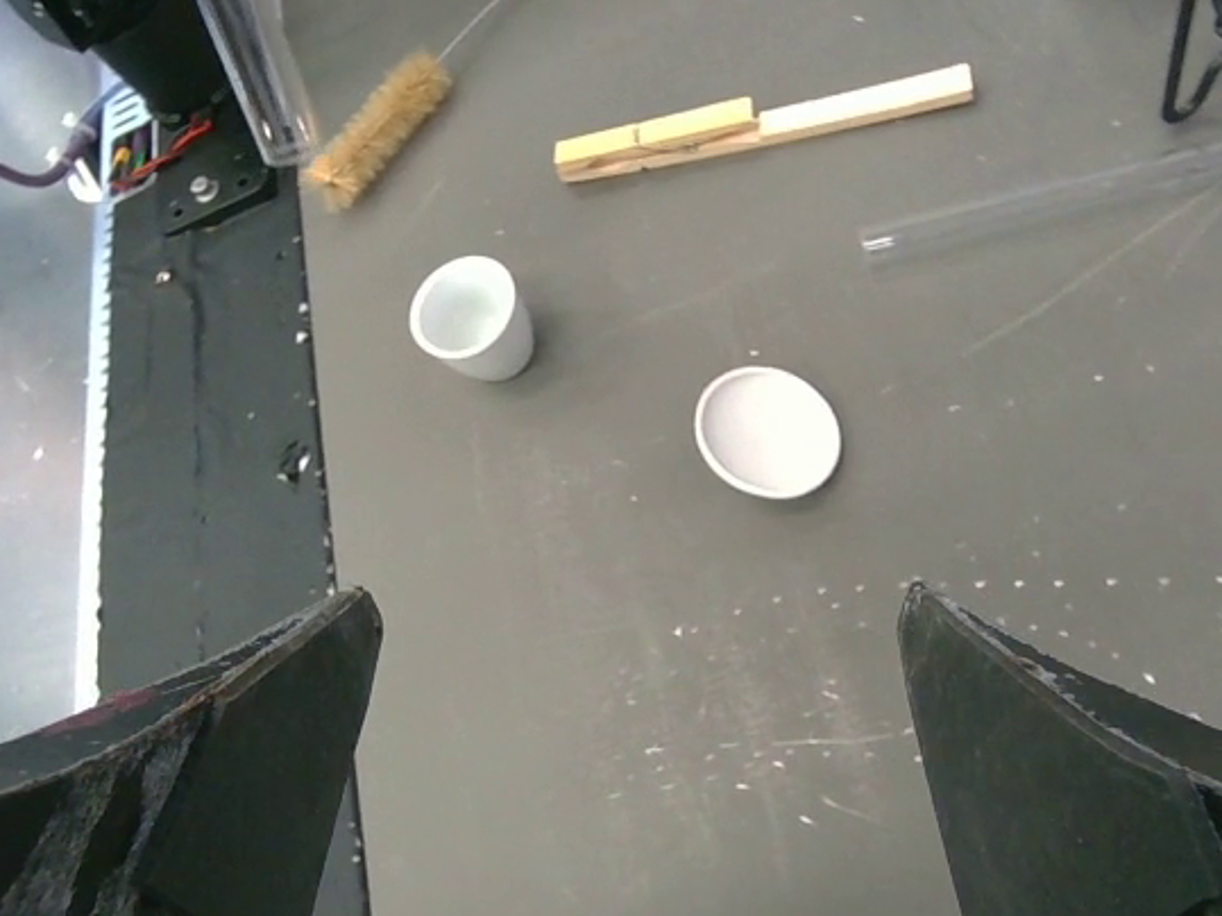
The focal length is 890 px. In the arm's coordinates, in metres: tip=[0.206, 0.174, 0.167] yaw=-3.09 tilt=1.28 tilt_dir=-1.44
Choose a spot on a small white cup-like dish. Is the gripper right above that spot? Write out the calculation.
Small white cup-like dish: at (465, 318)
Going straight down, the gripper lands at: (775, 741)
Gap right in the image ~ -0.113 m
Gap up in the image ~ 0.168 m
Image right, in the arm's axes = (cos(yaw), sin(yaw)) = (cos(-3.09), sin(-3.09)) = (-0.999, -0.052)
Image up, in the arm's axes = (-sin(yaw), cos(yaw)) = (0.052, -0.999)
Move = gap right * image right + gap up * image up = -0.113 * (-0.999, -0.052) + 0.168 * (0.052, -0.999) = (0.122, -0.162) m
New position = tip + move = (0.206, 0.174) + (0.122, -0.162) = (0.328, 0.012) m
Distance to move = sqrt(0.122**2 + (-0.162)**2) = 0.203 m
Lined up (within 0.02 m)? 0.203 >= 0.02, so no
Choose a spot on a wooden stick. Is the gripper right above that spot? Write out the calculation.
Wooden stick: at (722, 128)
Going straight down, the gripper lands at: (775, 741)
Gap right in the image ~ -0.006 m
Gap up in the image ~ 0.246 m
Image right, in the arm's axes = (cos(yaw), sin(yaw)) = (cos(-3.09), sin(-3.09)) = (-0.999, -0.052)
Image up, in the arm's axes = (-sin(yaw), cos(yaw)) = (0.052, -0.999)
Move = gap right * image right + gap up * image up = -0.006 * (-0.999, -0.052) + 0.246 * (0.052, -0.999) = (0.019, -0.245) m
New position = tip + move = (0.206, 0.174) + (0.019, -0.245) = (0.225, -0.071) m
Distance to move = sqrt(0.019**2 + (-0.245)**2) = 0.246 m
Lined up (within 0.02 m)? 0.246 >= 0.02, so no
